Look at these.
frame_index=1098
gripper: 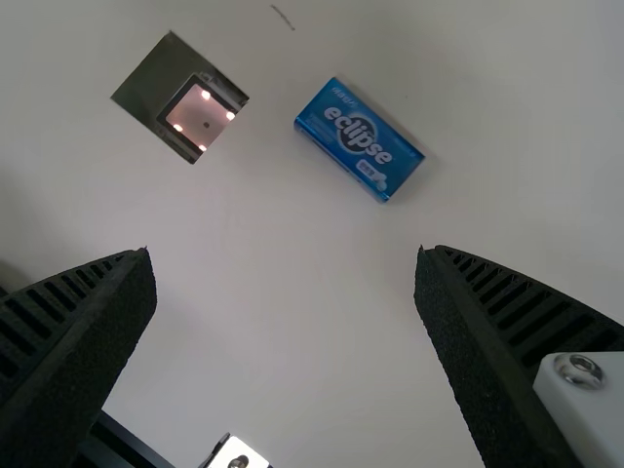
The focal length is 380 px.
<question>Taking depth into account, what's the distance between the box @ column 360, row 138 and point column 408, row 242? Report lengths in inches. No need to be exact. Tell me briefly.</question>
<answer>Estimated: 3 inches.</answer>
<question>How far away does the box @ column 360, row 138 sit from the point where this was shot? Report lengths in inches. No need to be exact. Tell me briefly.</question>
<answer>That's 9 inches.</answer>
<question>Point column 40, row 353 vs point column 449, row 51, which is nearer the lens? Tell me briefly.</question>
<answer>Point column 40, row 353, it seems.</answer>
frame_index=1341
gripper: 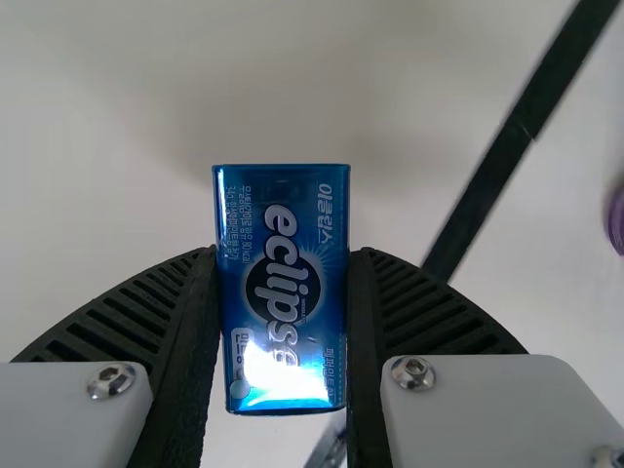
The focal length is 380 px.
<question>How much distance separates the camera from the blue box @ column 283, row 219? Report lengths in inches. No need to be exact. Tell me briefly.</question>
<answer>Looks like 4 inches.</answer>
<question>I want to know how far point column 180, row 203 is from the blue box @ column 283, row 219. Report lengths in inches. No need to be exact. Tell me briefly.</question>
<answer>Looks like 3 inches.</answer>
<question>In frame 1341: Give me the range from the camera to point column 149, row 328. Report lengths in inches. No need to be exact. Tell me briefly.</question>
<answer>Around 3 inches.</answer>
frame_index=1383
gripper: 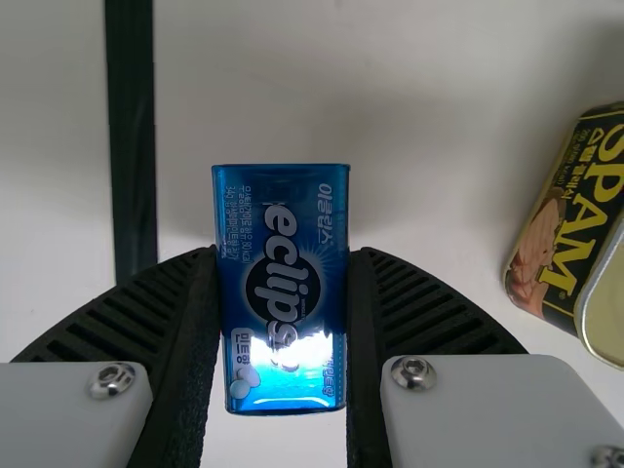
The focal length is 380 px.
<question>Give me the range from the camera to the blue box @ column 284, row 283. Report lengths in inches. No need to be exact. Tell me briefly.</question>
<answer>Approximately 4 inches.</answer>
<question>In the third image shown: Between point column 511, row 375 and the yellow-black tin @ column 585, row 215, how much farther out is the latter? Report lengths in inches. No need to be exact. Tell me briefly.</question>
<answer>Depth difference is 3 inches.</answer>
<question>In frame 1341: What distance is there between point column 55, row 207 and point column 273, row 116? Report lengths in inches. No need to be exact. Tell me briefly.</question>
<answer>Straight line: 4 inches.</answer>
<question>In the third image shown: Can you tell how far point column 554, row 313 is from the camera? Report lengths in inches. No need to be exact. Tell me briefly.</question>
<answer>Depth: 5 inches.</answer>
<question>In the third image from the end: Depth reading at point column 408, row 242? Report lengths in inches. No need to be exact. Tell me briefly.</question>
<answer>Somewhere near 10 inches.</answer>
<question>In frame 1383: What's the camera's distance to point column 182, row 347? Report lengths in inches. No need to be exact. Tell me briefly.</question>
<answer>It's 3 inches away.</answer>
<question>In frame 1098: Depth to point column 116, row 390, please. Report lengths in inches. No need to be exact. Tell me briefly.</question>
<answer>Depth: 10 inches.</answer>
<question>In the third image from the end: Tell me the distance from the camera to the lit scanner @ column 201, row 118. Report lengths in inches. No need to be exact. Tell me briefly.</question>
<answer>Roughly 10 inches from the viewpoint.</answer>
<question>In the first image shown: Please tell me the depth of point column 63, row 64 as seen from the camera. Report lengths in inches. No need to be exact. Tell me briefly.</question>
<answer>I'd estimate 10 inches.</answer>
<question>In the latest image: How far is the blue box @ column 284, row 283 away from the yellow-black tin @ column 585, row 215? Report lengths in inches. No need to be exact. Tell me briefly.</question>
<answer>Roughly 4 inches.</answer>
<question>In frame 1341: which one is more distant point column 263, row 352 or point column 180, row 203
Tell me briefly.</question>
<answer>The more distant is point column 180, row 203.</answer>
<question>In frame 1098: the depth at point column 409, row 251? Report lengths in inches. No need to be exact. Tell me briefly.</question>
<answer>Maybe 10 inches.</answer>
